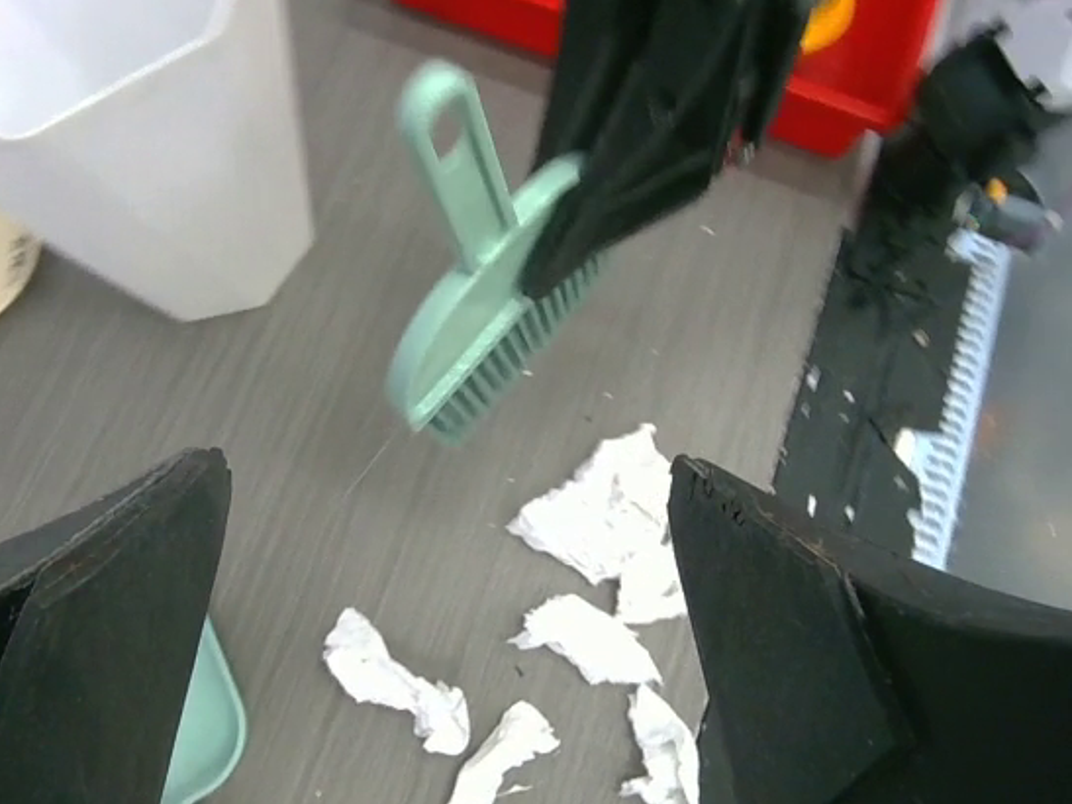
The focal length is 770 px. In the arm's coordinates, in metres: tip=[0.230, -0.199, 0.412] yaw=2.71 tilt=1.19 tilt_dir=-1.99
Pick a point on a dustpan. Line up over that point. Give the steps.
Dustpan: at (210, 746)
Going straight down, the gripper lands at: (470, 579)
Offset right in the picture ≈ -0.170 m
Offset up in the picture ≈ -0.105 m
Picture right, in the arm's axes = (cos(yaw), sin(yaw)) = (cos(2.71), sin(2.71)) = (-0.908, 0.418)
Picture up, in the arm's axes = (-sin(yaw), cos(yaw)) = (-0.418, -0.908)
Move = offset right · picture right + offset up · picture up = -0.170 · (-0.908, 0.418) + (-0.105) · (-0.418, -0.908) = (0.198, 0.024) m
Target = tip + move = (0.230, -0.199) + (0.198, 0.024) = (0.428, -0.175) m
Length of the move = √(0.198² + 0.024²) = 0.199 m
Lined up to begin with (within 0.02 m)? 0.199 ≥ 0.02, so no
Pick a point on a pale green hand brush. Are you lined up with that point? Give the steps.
Pale green hand brush: at (471, 340)
Going straight down, the gripper lands at: (470, 579)
Offset right in the picture ≈ 0.004 m
Offset up in the picture ≈ 0.065 m
Picture right, in the arm's axes = (cos(yaw), sin(yaw)) = (cos(2.71), sin(2.71)) = (-0.908, 0.418)
Picture up, in the arm's axes = (-sin(yaw), cos(yaw)) = (-0.418, -0.908)
Move = offset right · picture right + offset up · picture up = 0.004 · (-0.908, 0.418) + 0.065 · (-0.418, -0.908) = (-0.031, -0.057) m
Target = tip + move = (0.230, -0.199) + (-0.031, -0.057) = (0.199, -0.256) m
Length of the move = √((-0.031)² + (-0.057)²) = 0.065 m
Lined up (within 0.02 m)? 0.065 ≥ 0.02, so no
